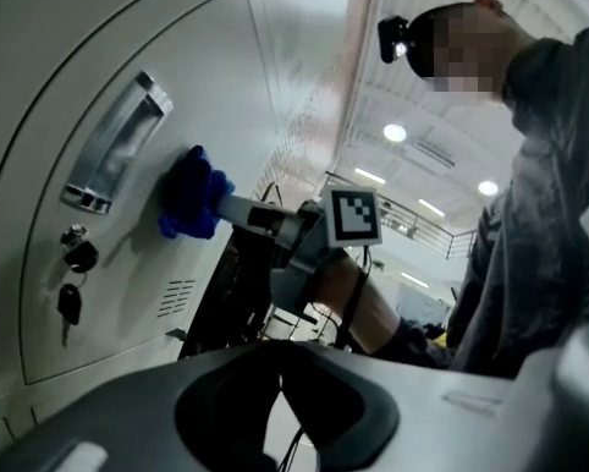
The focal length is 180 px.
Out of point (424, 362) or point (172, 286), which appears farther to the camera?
point (172, 286)

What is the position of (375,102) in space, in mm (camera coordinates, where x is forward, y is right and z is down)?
(3434, 1762, -2878)

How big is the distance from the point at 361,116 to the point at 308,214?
474.0 centimetres

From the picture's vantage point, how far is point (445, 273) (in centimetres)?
364.4

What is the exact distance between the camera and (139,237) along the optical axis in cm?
14.2

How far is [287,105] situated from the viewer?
33.4cm

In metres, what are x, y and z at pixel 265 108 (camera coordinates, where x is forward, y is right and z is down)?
(0.266, -0.042, -0.205)

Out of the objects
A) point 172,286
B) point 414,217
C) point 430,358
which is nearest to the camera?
point 430,358

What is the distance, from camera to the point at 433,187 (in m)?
4.058

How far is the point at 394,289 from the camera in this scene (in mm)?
3452

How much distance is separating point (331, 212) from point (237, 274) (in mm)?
727

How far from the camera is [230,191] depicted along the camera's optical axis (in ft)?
0.639

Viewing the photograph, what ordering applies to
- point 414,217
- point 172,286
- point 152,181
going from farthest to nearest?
point 414,217 > point 172,286 > point 152,181

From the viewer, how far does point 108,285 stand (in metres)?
0.117

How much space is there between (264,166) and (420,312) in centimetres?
436.2

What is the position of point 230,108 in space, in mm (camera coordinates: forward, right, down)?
(192, -72, -154)

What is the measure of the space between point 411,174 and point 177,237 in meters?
5.193

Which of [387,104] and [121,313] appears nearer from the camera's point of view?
[121,313]

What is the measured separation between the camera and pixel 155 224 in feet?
0.518

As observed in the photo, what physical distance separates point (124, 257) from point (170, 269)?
0.262 ft

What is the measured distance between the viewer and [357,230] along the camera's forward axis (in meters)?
0.182

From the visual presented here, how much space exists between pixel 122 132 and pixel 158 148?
37 mm

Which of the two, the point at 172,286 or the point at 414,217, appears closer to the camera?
the point at 172,286
